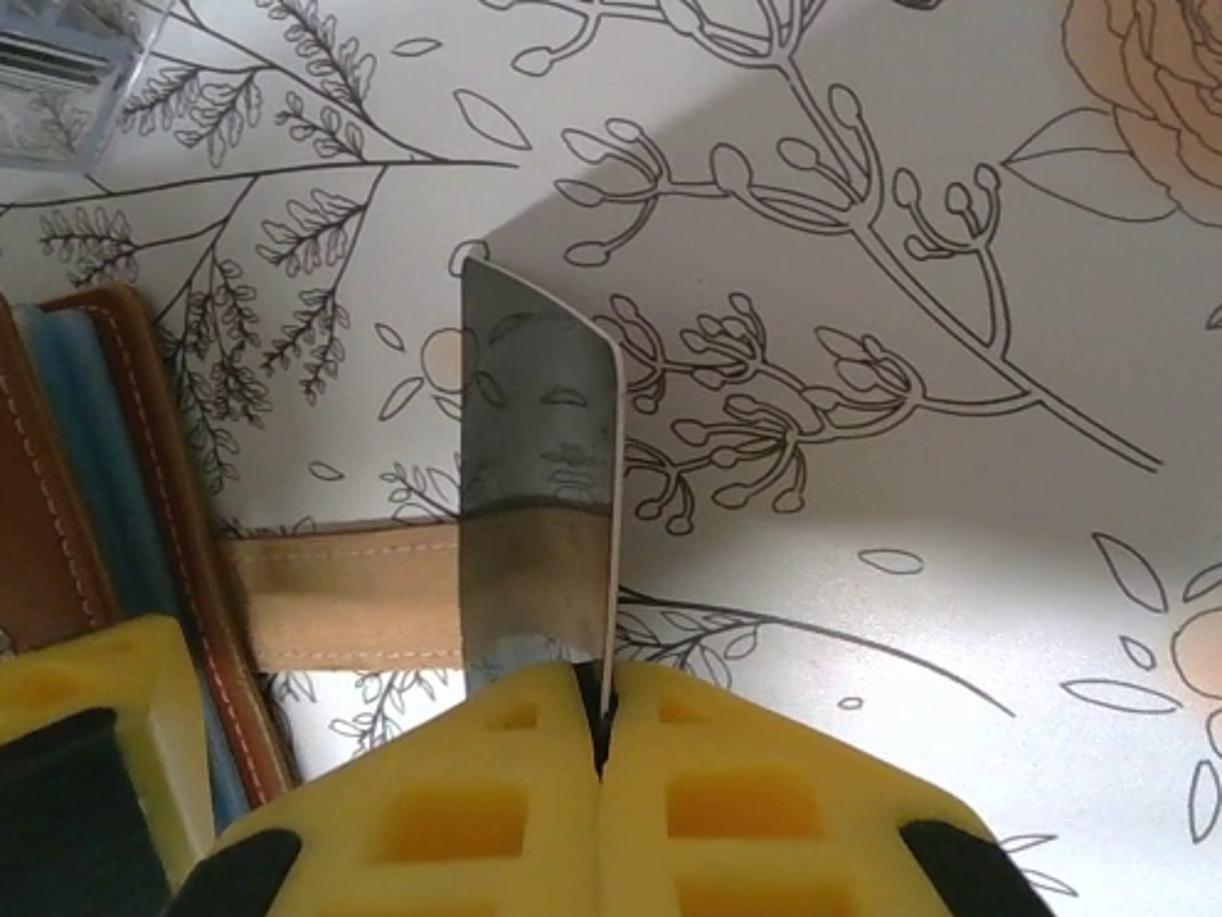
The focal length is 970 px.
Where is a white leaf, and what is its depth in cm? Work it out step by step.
Location: (1080, 161)
Opposite edges: (1046, 127), (1118, 221)
Apparent size = sqrt((1118 - 1046)**2 + (221 - 127)**2) = 118 px
Actual size ~ 1.2 cm
Distance = focal length * actual size / apparent size = 970 * 1.2 / 118 = 9.9 cm
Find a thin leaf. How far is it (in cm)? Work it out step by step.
Location: (1134, 575)
Opposite edges: (1095, 536), (1166, 607)
Apparent size = sqrt((1166 - 1095)**2 + (607 - 536)**2) = 100 px
Actual size ~ 1.0 cm
Distance = focal length * actual size / apparent size = 970 * 1.0 / 100 = 9.7 cm
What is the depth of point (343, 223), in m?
0.13
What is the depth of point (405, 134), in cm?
12.0
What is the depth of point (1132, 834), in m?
0.11
